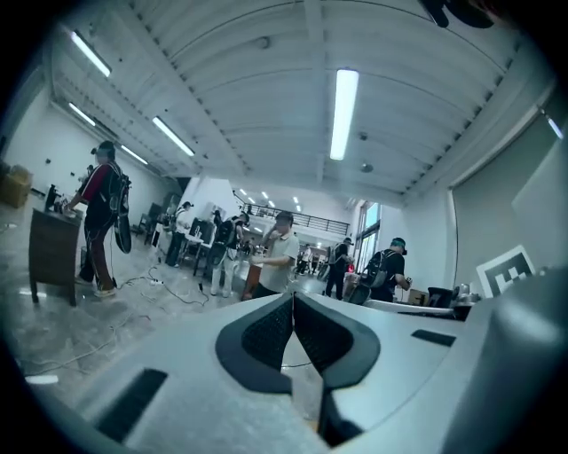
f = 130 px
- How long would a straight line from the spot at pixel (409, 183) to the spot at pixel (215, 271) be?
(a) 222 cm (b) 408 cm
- b
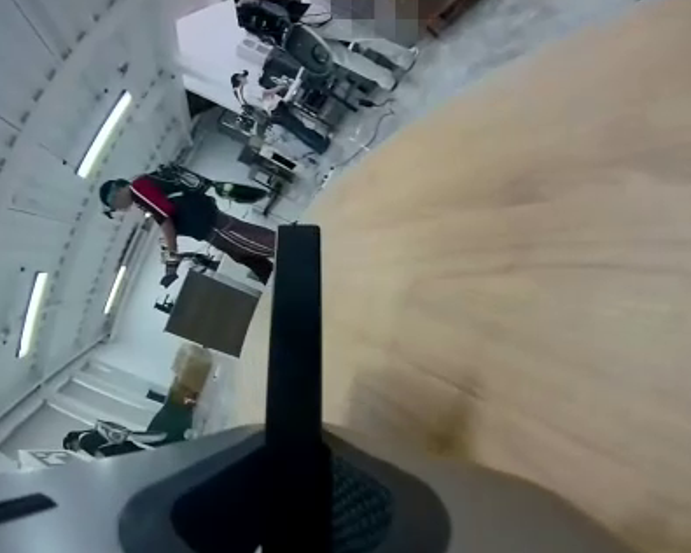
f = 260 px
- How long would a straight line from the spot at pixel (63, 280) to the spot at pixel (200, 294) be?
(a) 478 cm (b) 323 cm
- b
